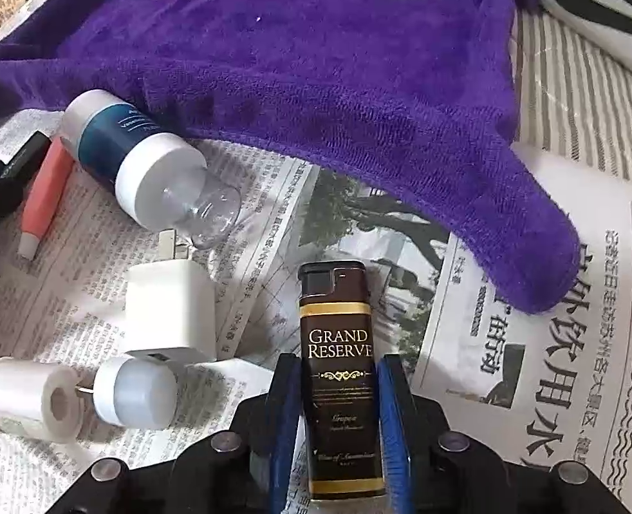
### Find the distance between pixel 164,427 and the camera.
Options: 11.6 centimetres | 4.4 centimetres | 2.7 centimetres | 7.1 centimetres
11.6 centimetres

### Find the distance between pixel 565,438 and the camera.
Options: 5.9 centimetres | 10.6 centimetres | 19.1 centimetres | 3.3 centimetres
10.6 centimetres

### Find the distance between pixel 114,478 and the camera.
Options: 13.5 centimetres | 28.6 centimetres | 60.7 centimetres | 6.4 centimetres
6.4 centimetres

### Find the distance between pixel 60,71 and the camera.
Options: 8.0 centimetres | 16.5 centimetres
16.5 centimetres

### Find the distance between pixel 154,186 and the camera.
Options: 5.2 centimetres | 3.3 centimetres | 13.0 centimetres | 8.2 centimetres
13.0 centimetres

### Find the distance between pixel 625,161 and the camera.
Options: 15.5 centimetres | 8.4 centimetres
15.5 centimetres

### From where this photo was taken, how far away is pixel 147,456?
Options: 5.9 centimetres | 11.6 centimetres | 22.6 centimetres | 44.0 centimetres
11.6 centimetres

